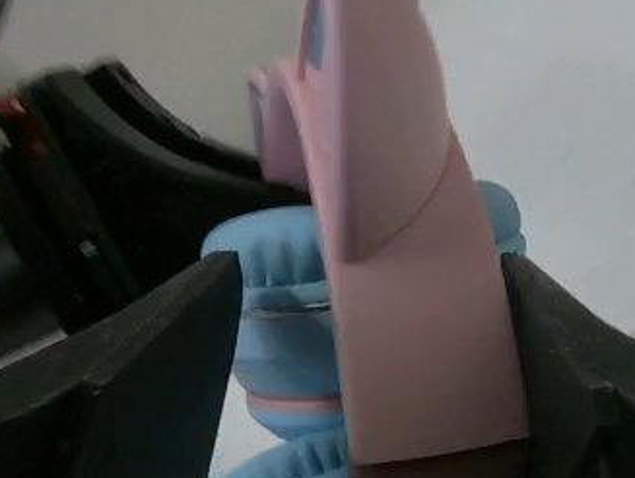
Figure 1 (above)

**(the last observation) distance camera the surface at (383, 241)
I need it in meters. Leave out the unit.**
0.13

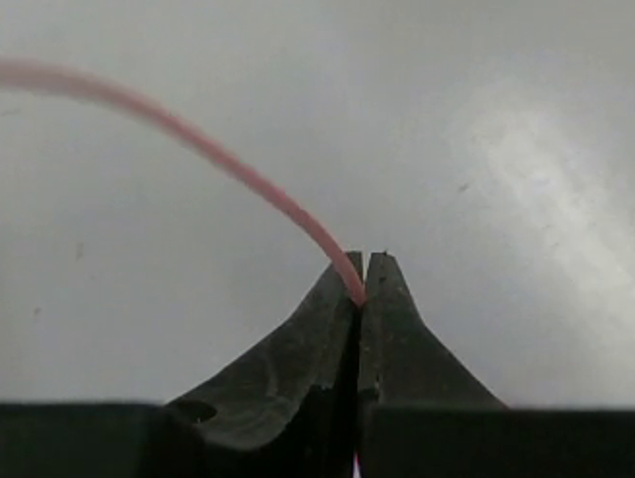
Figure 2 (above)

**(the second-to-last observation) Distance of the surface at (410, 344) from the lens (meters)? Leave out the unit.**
0.12

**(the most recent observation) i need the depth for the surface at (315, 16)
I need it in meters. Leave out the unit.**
0.39

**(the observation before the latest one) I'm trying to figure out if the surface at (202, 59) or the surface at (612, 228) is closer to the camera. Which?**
surface at (612, 228)

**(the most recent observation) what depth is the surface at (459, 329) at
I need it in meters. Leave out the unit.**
0.30

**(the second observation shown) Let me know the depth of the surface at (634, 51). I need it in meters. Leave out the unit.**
0.29

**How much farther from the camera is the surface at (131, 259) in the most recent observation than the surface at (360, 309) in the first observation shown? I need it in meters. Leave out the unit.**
0.29

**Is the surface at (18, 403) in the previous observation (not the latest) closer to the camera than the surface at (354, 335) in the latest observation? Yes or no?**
yes

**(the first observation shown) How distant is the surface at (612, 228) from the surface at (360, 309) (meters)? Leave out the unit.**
0.40

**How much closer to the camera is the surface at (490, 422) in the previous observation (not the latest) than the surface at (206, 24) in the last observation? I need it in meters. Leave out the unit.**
0.31

